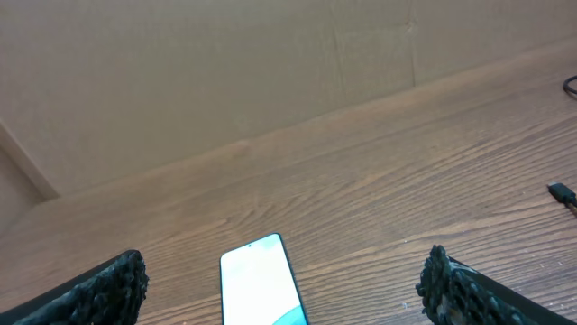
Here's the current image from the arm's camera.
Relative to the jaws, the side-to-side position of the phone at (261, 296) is 2.5 cm left.
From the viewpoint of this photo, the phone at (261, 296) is 27.3 cm away.
